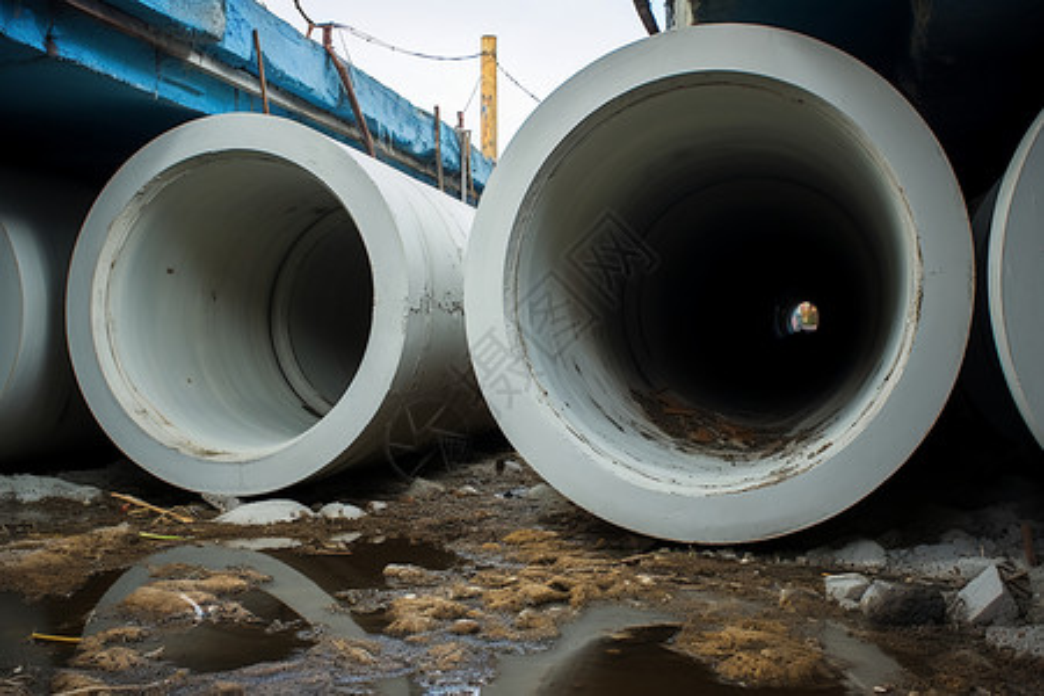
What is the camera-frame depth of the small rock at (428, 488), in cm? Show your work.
Opposite edges: (408, 487), (445, 490)
Physical size across the line of sight: about 20.9 cm
Apparent size = sqrt((445 - 408)^2 + (490 - 487)^2) = 37 px
Focal length: about 920 px
Depth = focal length * physical size / apparent size = 920 * 20.9 / 37 = 519.7 cm
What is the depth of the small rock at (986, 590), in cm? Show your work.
Opposite edges: (953, 607), (1017, 607)
Physical size across the line of sight: about 18.8 cm
Apparent size = 1017 - 953 = 64 px
Depth = focal length * physical size / apparent size = 920 * 18.8 / 64 = 270.2 cm
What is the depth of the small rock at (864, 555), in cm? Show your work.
Opposite edges: (834, 555), (887, 555)
Physical size across the line of sight: about 19.8 cm
Apparent size = 887 - 834 = 53 px
Depth = focal length * physical size / apparent size = 920 * 19.8 / 53 = 343.7 cm
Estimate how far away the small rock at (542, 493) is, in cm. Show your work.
Opposite edges: (525, 493), (561, 498)
Physical size across the line of sight: about 19.8 cm
Apparent size = sqrt((561 - 525)^2 + (498 - 493)^2) = 36 px
Depth = focal length * physical size / apparent size = 920 * 19.8 / 36 = 506.0 cm
